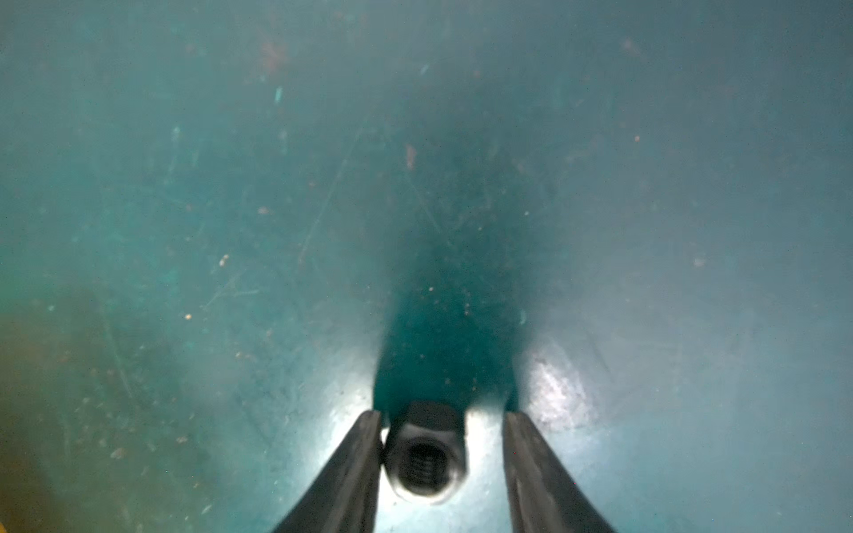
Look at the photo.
The width of the larger silver nut is 0.024 meters.
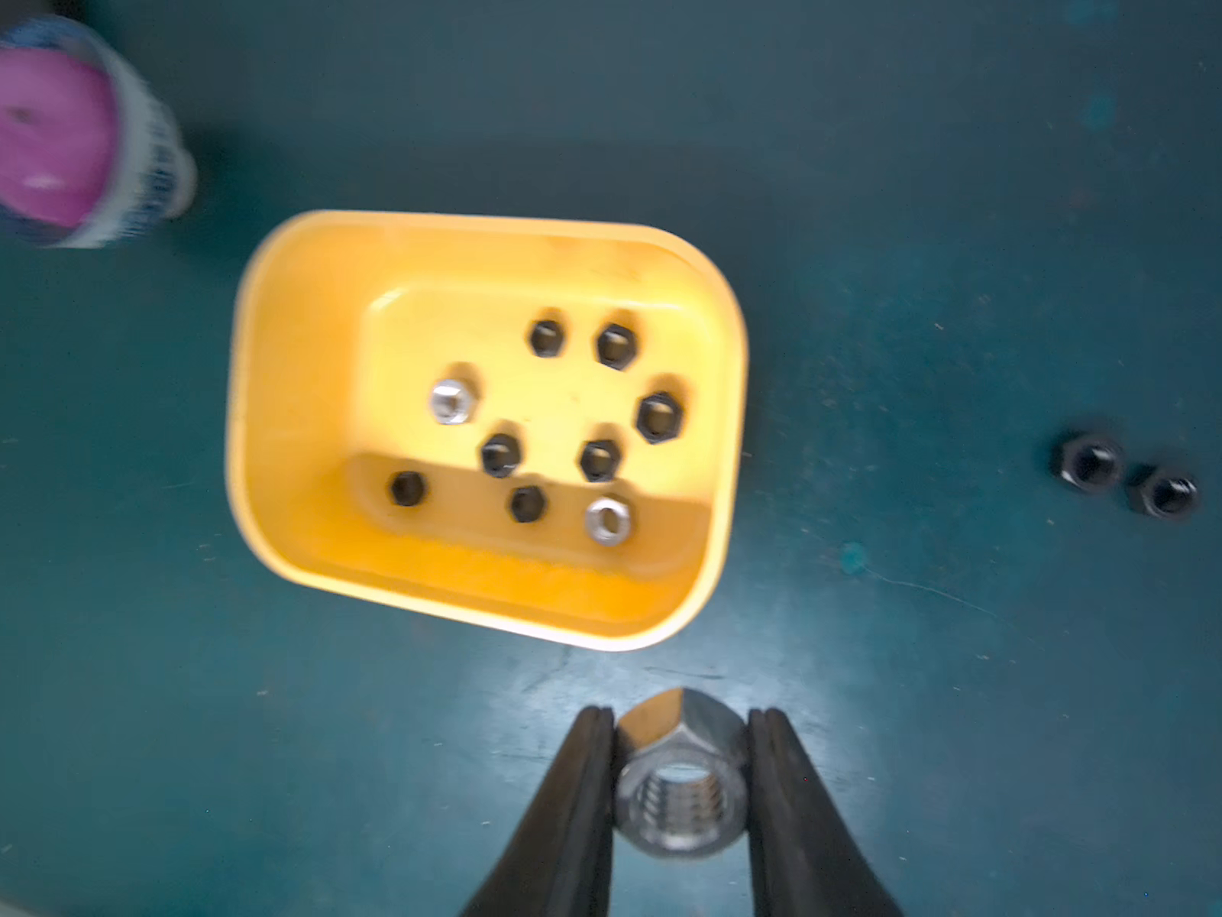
The width of the silver nut at <681, 797> is 0.020 meters.
